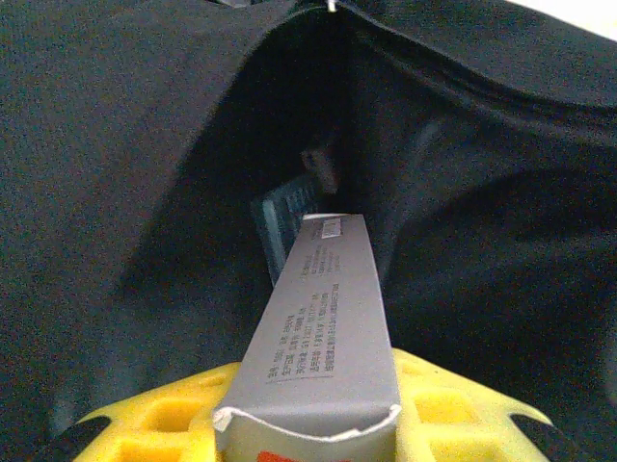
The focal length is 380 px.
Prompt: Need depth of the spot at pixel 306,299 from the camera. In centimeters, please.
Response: I'd estimate 10 cm.

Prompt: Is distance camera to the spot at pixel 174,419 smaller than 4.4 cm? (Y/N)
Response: N

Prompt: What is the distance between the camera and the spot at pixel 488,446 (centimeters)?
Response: About 6 cm from the camera.

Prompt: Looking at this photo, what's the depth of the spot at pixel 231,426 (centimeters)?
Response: About 6 cm from the camera.

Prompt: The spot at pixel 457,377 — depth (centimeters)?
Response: The spot at pixel 457,377 sits about 8 cm away.

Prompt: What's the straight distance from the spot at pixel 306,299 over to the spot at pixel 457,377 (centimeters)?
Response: Looks like 4 cm.

